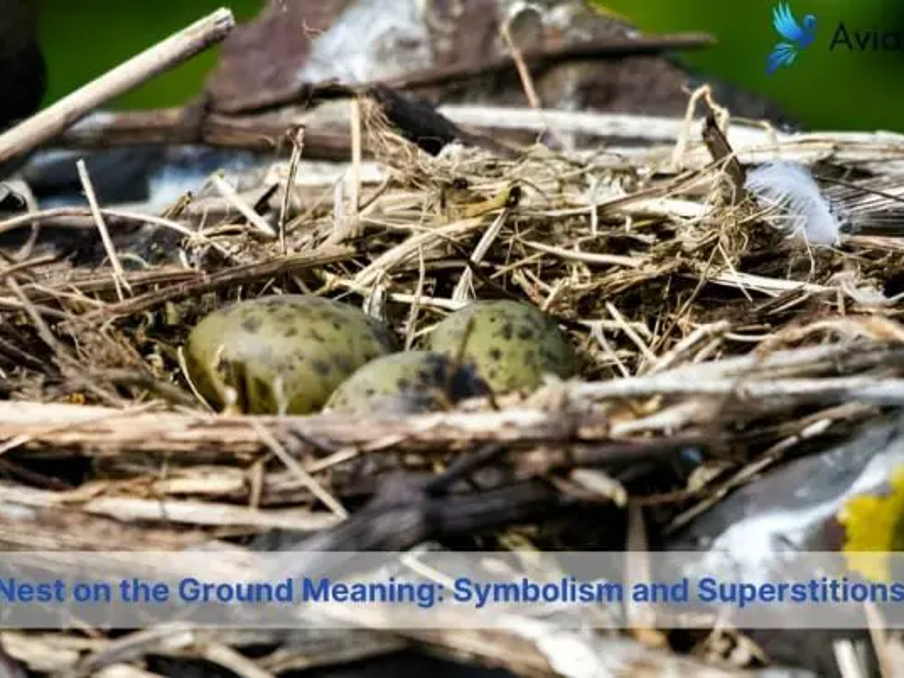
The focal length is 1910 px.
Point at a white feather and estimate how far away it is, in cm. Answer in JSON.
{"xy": [796, 201], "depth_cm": 55.9}
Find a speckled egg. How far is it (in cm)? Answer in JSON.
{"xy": [282, 351], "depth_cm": 49.2}
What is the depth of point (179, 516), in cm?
44.5
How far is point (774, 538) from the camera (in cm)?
44.1
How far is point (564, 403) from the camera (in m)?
0.44
